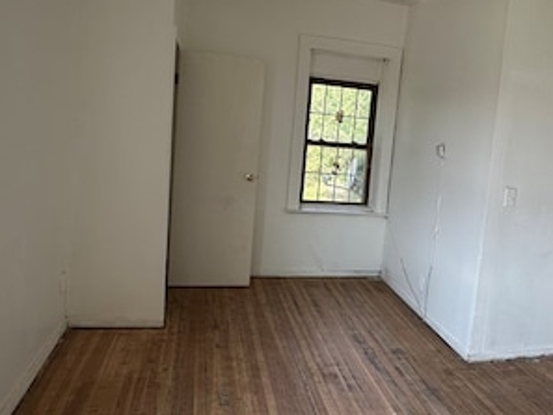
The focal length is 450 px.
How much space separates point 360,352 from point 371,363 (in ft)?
0.45

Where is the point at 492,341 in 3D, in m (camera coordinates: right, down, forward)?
(1.44, 0.86, 2.92)

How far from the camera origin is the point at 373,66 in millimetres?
4015

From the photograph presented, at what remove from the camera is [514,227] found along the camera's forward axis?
9.17 ft

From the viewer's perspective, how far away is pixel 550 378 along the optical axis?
2724 millimetres

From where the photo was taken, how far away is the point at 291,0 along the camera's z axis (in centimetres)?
371

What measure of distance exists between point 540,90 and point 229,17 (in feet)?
7.95

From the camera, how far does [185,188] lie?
3752 millimetres

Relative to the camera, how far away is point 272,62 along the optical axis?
3789mm

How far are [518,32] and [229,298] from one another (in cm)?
280

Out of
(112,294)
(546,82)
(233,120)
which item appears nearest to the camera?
(546,82)

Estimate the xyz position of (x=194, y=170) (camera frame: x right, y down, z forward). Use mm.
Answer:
(-622, -323, 3732)

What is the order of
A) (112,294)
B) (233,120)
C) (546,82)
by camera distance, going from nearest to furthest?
(546,82) → (112,294) → (233,120)

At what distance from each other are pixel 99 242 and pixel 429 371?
2.18 m

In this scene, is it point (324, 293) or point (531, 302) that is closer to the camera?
point (531, 302)

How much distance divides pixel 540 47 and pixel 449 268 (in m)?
1.58

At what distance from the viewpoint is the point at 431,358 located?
2926mm

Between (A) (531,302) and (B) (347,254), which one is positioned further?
(B) (347,254)

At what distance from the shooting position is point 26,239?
2285 mm

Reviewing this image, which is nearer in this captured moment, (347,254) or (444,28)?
(444,28)

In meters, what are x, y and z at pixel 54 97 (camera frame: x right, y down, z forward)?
(-1.12, -0.59, 2.46)

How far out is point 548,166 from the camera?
274 centimetres

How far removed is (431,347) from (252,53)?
8.70ft
